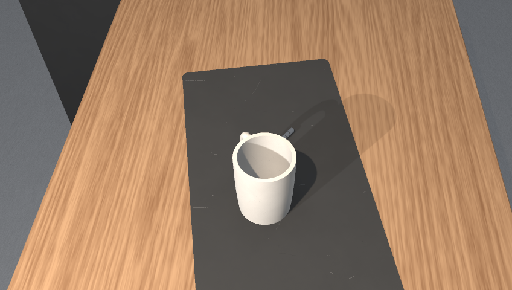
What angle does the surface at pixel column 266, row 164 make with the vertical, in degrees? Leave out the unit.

2

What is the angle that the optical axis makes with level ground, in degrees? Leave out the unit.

50

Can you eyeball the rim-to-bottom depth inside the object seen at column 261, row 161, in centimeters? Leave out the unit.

8.8

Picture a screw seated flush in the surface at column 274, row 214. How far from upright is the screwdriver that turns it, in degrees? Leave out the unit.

86

